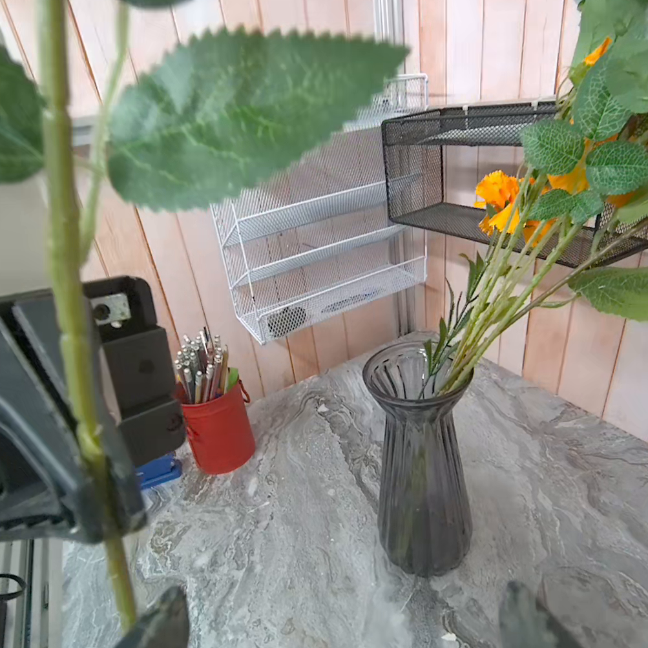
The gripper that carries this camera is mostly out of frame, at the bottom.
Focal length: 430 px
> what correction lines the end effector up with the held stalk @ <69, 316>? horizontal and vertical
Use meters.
0.057 left / 0.056 up
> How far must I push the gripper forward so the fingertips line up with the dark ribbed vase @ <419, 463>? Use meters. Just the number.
0.257
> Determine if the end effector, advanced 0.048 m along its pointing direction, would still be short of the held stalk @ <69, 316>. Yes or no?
No
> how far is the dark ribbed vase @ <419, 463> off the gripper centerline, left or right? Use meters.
0.063 right
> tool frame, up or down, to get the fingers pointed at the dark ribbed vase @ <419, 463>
down
